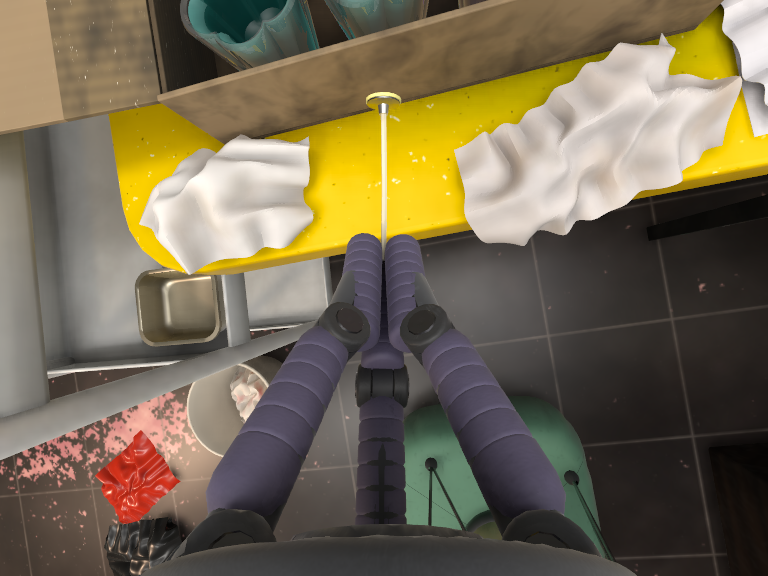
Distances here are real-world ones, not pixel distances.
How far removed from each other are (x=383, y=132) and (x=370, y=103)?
1.1cm

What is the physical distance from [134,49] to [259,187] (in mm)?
76

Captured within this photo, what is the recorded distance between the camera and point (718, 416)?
85.3 centimetres

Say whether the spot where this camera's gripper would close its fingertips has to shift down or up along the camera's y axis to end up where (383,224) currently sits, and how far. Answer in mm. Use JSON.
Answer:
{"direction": "up", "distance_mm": 18}

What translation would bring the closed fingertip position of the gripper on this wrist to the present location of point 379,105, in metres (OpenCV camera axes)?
(-0.001, -0.060, -0.006)

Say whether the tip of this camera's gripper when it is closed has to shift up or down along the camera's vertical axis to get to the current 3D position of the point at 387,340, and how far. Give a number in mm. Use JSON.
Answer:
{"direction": "down", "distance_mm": 23}

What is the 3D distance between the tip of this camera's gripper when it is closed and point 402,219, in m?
0.067

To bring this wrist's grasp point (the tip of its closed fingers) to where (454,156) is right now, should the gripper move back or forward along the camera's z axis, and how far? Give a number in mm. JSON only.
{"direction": "forward", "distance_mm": 53}

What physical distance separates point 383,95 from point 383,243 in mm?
51

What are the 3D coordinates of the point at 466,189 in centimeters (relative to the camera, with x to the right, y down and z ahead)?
(4.3, -5.1, 17.7)

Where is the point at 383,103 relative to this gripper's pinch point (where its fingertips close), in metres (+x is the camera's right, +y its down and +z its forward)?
(0.000, -0.060, -0.007)

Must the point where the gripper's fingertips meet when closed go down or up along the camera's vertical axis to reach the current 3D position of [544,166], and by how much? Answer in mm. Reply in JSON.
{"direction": "up", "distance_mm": 50}

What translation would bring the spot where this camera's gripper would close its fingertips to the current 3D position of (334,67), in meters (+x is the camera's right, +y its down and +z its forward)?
(-0.021, -0.090, 0.020)

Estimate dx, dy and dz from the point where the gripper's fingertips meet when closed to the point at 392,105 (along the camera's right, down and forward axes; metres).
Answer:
(0.003, -0.060, -0.005)

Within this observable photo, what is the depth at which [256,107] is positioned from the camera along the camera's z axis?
169mm

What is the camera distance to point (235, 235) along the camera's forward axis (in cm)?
17.5

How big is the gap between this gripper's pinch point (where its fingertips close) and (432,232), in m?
0.078

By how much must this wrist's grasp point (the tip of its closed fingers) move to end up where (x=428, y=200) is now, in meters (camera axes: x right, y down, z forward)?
(0.025, -0.041, 0.056)

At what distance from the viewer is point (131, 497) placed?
1088 mm

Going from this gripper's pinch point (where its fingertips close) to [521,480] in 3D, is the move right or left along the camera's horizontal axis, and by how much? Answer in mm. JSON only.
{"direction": "right", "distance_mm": 23}
